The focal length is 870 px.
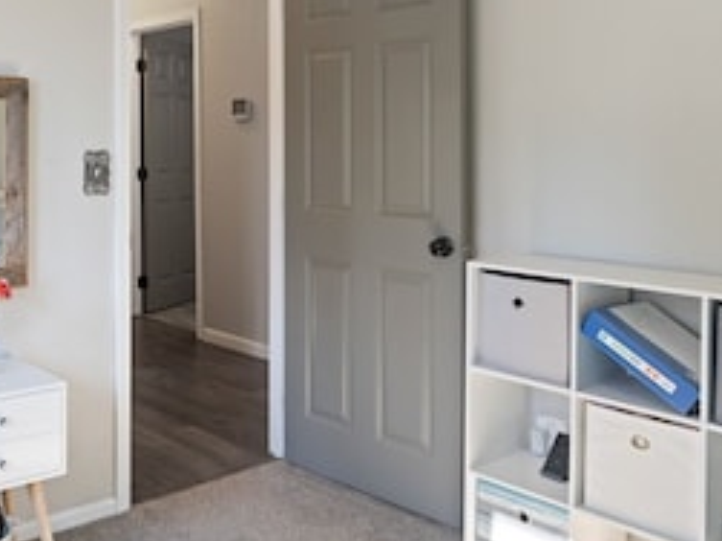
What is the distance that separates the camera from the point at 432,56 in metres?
3.03

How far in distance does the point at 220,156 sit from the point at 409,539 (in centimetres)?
294

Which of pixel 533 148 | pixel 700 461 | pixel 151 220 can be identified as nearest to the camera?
pixel 700 461

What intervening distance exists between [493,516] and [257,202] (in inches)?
107

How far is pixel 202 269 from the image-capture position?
18.2ft

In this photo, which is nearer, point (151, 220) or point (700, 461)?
point (700, 461)

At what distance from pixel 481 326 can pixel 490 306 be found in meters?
0.08

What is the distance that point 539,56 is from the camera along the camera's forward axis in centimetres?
295

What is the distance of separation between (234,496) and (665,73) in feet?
6.63

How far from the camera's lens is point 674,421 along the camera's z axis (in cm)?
252

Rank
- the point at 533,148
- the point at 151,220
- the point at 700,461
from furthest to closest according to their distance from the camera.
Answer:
the point at 151,220 > the point at 533,148 > the point at 700,461

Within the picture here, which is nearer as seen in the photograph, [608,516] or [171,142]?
[608,516]

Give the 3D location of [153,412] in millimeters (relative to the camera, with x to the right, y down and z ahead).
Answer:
(-994, 678, 4142)

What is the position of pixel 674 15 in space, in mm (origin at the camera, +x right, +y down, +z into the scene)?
(862, -740, 2686)

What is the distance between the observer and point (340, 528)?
10.3 feet

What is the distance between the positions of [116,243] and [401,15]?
1282 mm

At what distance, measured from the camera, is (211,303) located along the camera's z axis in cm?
553

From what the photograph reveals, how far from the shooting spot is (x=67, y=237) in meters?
2.81

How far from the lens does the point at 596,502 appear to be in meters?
2.68

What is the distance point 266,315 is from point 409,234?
2.23m

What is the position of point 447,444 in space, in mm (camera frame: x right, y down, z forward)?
(252, 565, 3171)

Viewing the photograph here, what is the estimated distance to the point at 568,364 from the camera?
267 cm

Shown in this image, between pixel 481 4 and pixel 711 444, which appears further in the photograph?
pixel 481 4
